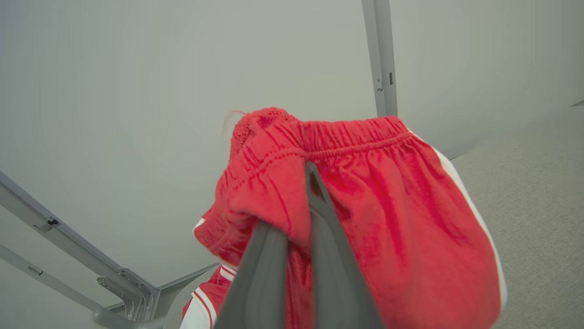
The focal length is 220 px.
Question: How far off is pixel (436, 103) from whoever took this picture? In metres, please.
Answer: 0.667 metres, roughly.

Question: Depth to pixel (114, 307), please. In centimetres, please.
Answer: Approximately 63.7 centimetres.

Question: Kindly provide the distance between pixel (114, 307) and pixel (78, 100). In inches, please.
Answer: Close to 23.7 inches.

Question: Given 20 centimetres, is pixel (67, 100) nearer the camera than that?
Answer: no

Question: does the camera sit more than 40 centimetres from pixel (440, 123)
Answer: yes

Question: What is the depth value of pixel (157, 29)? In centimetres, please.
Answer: About 44.3 centimetres from the camera.

